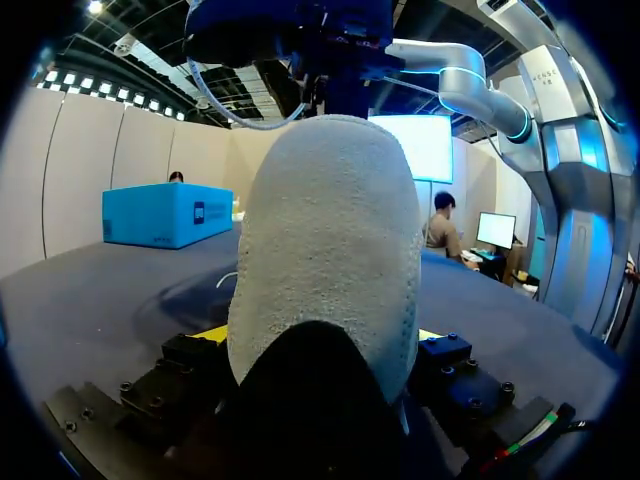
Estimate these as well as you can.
depth to the spot at pixel (x=489, y=255): 1.8 metres.
depth to the spot at pixel (x=229, y=300): 0.2 metres.
depth to the spot at pixel (x=470, y=129): 3.0 metres.
